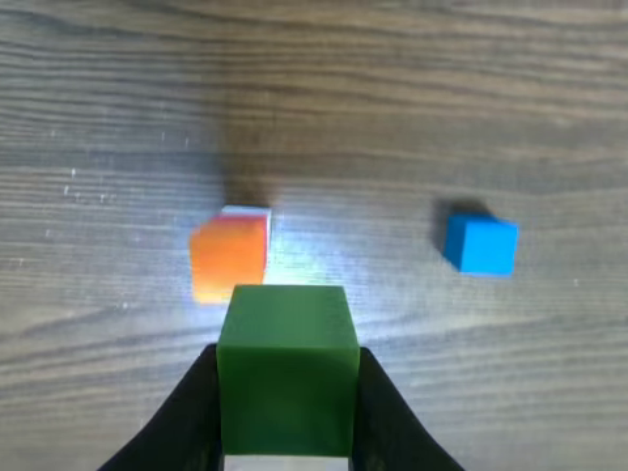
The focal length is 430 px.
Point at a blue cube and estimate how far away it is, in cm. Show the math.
Location: (480, 245)
Endpoints: (443, 240), (516, 248)
Size in pixels = √((516 - 443)² + (248 - 240)²) = 73 px
Physical size ≈ 3.6 cm
Distance = focal length · physical size / size in pixels = 430 · 3.6 / 73 = 21.2 cm
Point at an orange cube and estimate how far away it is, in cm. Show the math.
Location: (228, 257)
Endpoints: (188, 253), (265, 256)
Size in pixels = √((265 - 188)² + (256 - 253)²) = 77 px
Physical size ≈ 3.1 cm
Distance = focal length · physical size / size in pixels = 430 · 3.1 / 77 = 17.3 cm
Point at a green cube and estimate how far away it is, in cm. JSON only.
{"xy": [287, 352], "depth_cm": 8.3}
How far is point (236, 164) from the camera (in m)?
0.233
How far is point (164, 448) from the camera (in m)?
0.063
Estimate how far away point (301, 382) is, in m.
0.084
